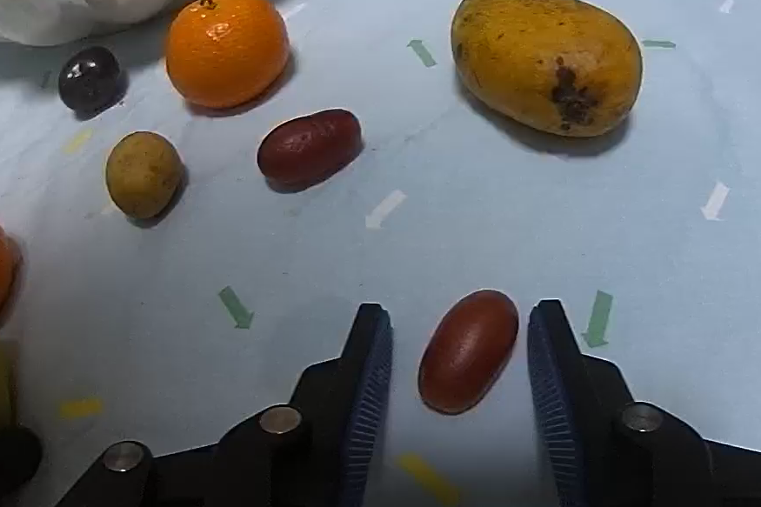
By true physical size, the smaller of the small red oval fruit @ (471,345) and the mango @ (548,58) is the small red oval fruit.
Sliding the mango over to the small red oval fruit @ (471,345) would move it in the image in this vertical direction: down.
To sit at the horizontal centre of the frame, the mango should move left.
